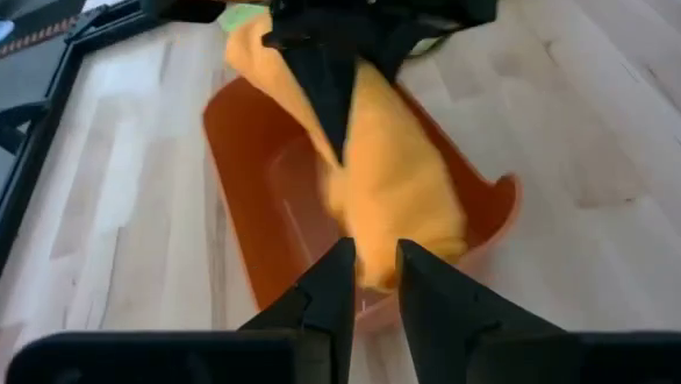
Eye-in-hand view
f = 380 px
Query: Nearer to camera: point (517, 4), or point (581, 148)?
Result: point (581, 148)
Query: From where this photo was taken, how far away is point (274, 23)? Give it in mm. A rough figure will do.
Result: 172 mm
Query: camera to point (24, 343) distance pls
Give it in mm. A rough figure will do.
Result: 317 mm
